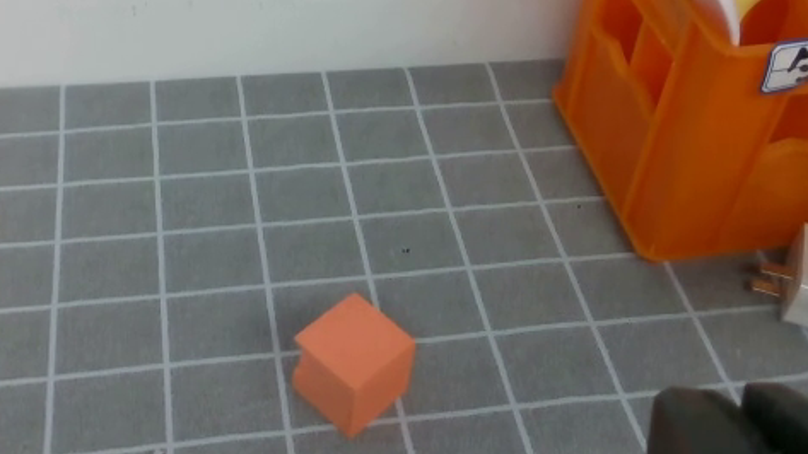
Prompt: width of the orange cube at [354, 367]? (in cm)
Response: 5.0 cm

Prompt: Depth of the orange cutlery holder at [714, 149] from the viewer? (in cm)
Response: 46.4 cm

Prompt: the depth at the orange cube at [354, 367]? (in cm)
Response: 42.1 cm

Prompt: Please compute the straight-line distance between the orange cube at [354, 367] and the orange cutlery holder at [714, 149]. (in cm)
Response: 19.1 cm

